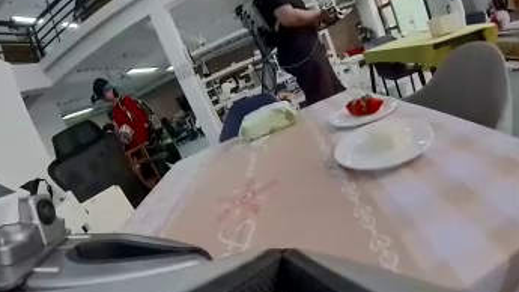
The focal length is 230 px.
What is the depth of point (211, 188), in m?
0.44
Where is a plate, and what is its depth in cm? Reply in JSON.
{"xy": [387, 143], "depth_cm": 32.8}
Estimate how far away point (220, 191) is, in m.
0.41
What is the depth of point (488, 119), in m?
0.55
